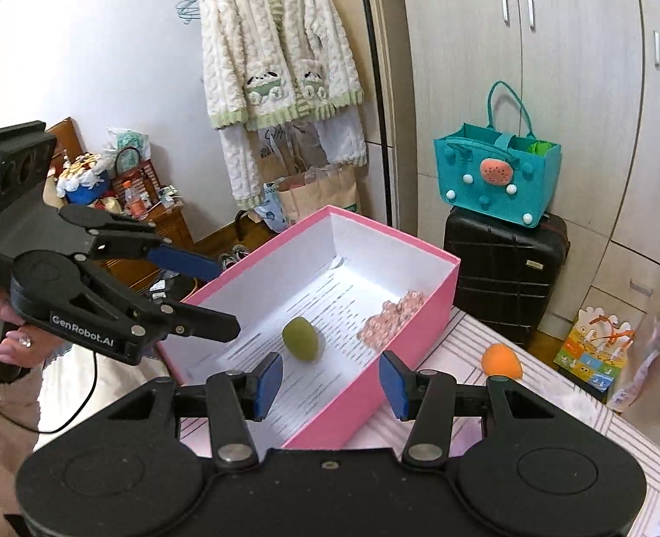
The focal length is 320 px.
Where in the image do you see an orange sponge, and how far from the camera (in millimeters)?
(501, 360), 312 millimeters

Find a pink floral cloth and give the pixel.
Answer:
[391,317]

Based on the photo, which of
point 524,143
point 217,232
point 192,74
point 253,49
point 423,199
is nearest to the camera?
point 524,143

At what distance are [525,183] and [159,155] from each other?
1515mm

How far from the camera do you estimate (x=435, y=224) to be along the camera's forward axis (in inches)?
45.72

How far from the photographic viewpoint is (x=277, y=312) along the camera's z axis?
451 mm

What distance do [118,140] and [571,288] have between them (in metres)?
1.889

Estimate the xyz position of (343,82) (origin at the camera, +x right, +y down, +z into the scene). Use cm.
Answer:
(4.7, -66.9, 102.0)

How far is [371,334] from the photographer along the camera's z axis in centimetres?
34.9

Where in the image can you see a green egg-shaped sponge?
(300, 337)

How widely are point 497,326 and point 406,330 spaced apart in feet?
2.622

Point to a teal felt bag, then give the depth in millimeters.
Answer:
(497,177), 684 millimeters

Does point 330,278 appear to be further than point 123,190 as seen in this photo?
No

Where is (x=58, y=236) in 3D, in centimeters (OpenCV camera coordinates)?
(-17.0, -2.4, 14.9)

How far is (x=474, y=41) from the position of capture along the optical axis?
67.0 cm

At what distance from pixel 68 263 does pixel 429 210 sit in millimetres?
1153

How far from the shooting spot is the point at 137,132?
46.22 inches

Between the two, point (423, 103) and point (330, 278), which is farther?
point (423, 103)

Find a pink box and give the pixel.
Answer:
[436, 290]

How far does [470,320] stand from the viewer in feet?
1.317

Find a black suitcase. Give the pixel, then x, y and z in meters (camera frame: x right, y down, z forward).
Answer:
(506, 273), at (0.485, 0.007, 0.797)

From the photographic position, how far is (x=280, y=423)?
324 mm

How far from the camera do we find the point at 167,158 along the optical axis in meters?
1.384
